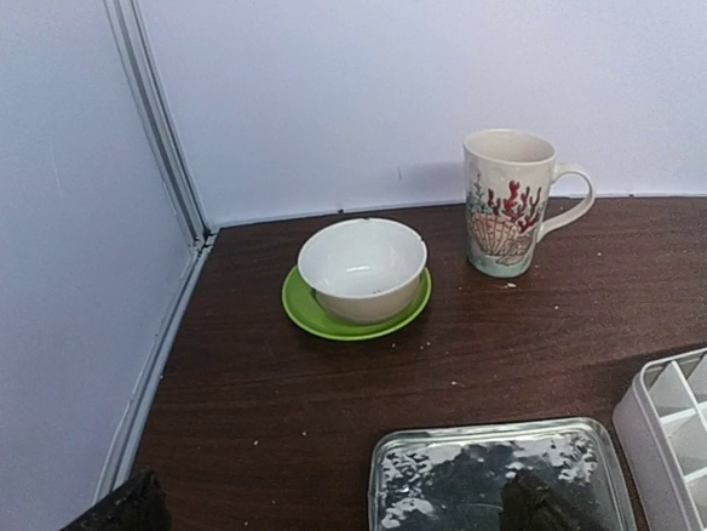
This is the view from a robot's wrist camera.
Which way, right or left, must a person slide the tray located at (x=436, y=479) in this image to put it in line with the gripper?
left

one word, left or right: which side of the patterned mug is the green saucer located at (x=299, y=303) on in the picture?
left

To get to the patterned mug, does the green saucer located at (x=299, y=303) need to travel up or down in the frame?
up

If the green saucer located at (x=299, y=303) were pushed to the tray located at (x=436, y=479), would it move closer to the viewer or farther from the viewer?
closer

Is the tray located at (x=436, y=479) located up or down from the green saucer located at (x=299, y=303), as seen in the picture?
down

